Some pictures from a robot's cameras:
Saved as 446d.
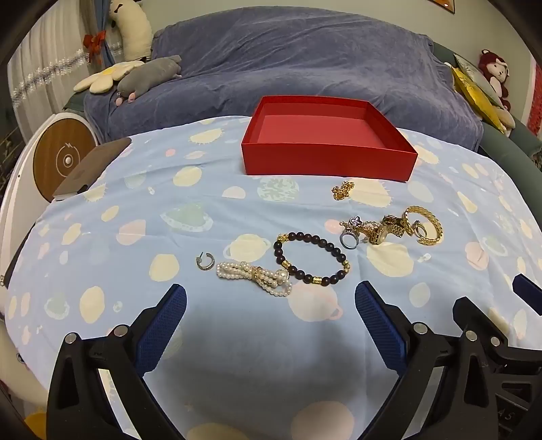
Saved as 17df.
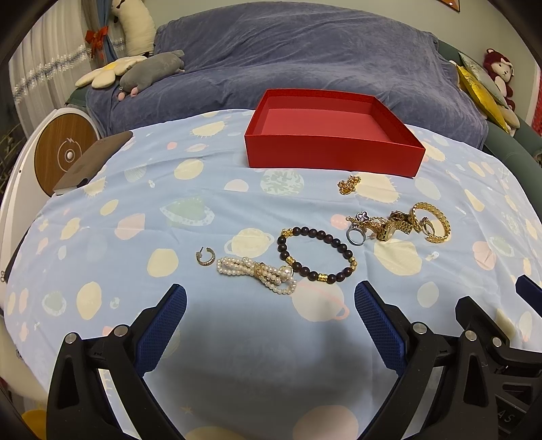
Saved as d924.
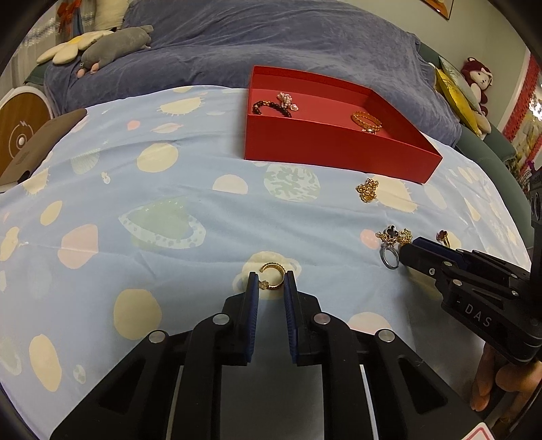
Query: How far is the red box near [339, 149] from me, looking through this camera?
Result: 7.4 inches
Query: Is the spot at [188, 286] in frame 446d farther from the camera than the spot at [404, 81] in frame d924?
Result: nope
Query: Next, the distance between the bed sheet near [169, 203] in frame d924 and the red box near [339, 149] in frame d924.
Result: 6.3 inches
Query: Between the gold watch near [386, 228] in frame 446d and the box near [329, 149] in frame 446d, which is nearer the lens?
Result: the gold watch
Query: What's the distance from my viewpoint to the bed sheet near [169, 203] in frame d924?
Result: 5.9 inches
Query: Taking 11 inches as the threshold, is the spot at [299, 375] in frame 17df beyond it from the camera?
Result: nope
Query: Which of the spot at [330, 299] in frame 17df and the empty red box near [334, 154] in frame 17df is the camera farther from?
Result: the empty red box near [334, 154] in frame 17df
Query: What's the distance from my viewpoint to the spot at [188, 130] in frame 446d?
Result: 15.6 inches
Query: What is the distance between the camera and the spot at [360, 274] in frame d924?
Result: 5.5 inches
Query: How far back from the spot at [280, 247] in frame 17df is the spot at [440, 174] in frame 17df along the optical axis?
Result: 2.8 inches
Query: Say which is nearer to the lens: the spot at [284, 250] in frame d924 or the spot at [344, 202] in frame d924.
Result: the spot at [284, 250] in frame d924
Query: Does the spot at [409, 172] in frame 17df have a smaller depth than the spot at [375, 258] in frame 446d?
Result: nope
